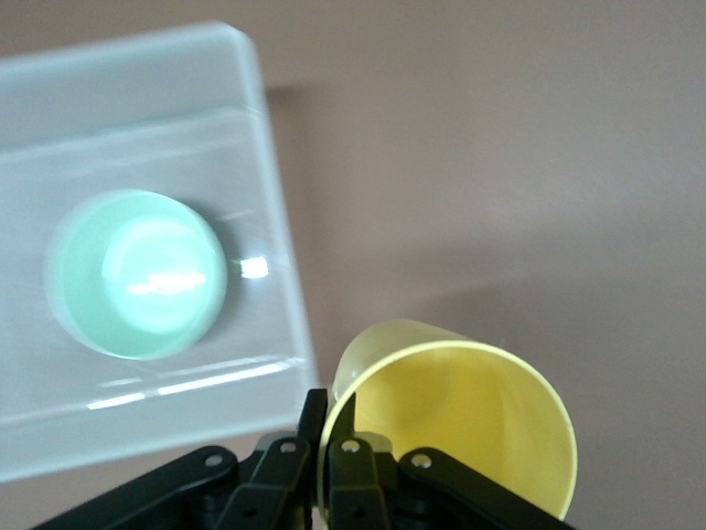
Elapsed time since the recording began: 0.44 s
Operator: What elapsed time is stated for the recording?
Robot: 0.44 s
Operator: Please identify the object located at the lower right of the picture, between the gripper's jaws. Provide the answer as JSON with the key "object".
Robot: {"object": "yellow cup"}
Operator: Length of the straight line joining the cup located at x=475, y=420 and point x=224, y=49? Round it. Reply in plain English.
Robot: Close to 26 cm.
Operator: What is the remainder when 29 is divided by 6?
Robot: The remainder is 5.
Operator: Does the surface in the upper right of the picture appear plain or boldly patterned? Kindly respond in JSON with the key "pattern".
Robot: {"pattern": "plain"}
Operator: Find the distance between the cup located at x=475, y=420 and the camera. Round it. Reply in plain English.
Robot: Somewhere near 19 cm.
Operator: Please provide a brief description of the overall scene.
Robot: A black gripper at the bottom of the picture holds a yellow cup above a plain greyish-brown surface. To the left, a translucent container holds a pale turquoise cup, and bright reflections are visible on the plastic. The image is somewhat blurred.
